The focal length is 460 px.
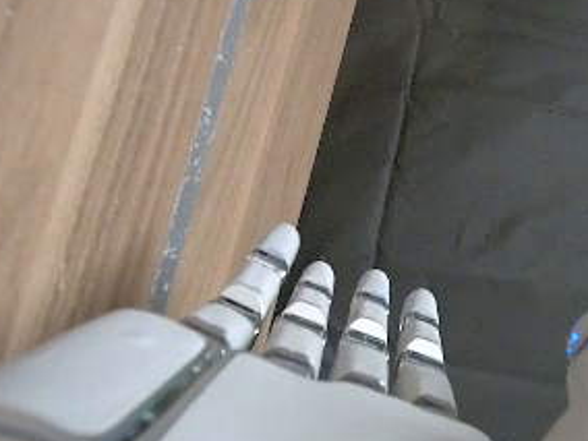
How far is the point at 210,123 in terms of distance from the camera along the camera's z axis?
10.29 inches

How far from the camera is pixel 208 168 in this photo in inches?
10.65

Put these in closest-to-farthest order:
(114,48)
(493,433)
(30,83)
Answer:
1. (30,83)
2. (114,48)
3. (493,433)

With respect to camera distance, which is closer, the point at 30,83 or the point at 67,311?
the point at 30,83

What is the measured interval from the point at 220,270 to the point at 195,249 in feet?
0.15

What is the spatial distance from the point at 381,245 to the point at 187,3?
1.096ft

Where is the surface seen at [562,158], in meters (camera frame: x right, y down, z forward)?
(0.304, -0.068, 0.477)

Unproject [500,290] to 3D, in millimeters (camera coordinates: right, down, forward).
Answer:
(228, 71, 470)

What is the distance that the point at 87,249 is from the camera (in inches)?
7.49

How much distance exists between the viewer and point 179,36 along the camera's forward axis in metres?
0.22

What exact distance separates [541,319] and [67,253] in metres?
0.45

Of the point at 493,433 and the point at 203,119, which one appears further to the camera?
the point at 493,433

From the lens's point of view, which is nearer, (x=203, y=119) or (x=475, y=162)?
(x=203, y=119)

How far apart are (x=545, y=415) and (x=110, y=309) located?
0.45m

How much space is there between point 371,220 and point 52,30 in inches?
15.21

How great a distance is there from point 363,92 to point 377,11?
9.1cm

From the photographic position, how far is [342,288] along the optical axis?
19.77 inches

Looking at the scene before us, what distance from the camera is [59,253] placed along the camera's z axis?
0.18 m

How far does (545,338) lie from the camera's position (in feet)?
1.49

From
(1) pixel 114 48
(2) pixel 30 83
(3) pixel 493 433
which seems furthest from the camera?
(3) pixel 493 433

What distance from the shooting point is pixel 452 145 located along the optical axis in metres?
0.50

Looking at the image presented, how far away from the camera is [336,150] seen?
529 mm

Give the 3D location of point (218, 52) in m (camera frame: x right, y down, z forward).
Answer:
(-0.033, -0.075, 0.253)
